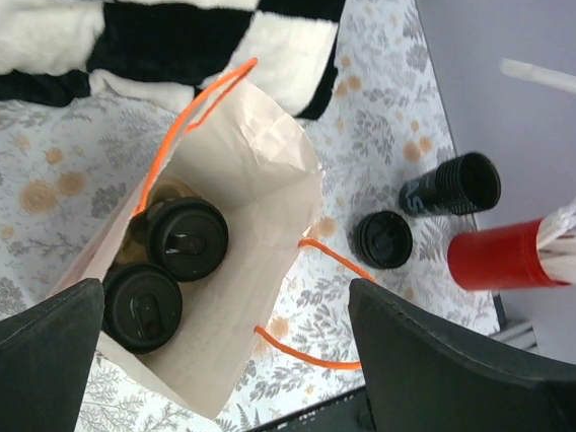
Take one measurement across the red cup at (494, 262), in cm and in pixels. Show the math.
True size ≈ 14.7 cm
Endpoints: (450, 271), (538, 254)
Size in pixels = √((538 - 450)² + (271 - 254)²) = 90 px
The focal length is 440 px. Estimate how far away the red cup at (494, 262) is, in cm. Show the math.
Depth = focal length × true size / size in pixels = 440 × 14.7 / 90 = 71.9 cm
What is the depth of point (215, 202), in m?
0.524
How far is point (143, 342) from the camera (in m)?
0.409
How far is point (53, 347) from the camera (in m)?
0.107
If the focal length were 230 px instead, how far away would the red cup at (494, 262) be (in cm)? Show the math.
Depth = focal length × true size / size in pixels = 230 × 14.7 / 90 = 37.6 cm
